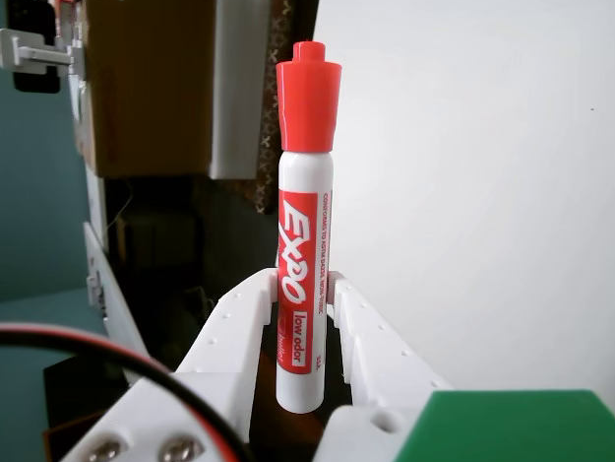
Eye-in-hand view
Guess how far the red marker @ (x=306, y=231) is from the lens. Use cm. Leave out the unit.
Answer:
13.5
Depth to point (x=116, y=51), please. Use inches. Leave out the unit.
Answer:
28.9
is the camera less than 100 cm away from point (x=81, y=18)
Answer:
Yes.
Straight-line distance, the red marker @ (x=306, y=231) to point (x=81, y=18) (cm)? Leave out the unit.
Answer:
88.7
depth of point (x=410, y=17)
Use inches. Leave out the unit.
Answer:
13.9
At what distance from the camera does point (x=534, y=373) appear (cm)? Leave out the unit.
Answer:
30.0
